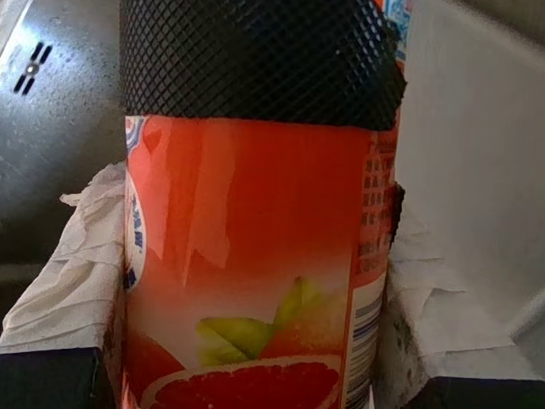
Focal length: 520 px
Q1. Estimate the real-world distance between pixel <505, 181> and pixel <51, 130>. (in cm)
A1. 38.1

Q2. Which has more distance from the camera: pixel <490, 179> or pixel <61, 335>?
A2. pixel <490, 179>

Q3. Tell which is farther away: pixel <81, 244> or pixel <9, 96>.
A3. pixel <9, 96>

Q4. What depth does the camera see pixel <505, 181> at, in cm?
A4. 40.7

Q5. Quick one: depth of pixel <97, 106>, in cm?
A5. 46.6

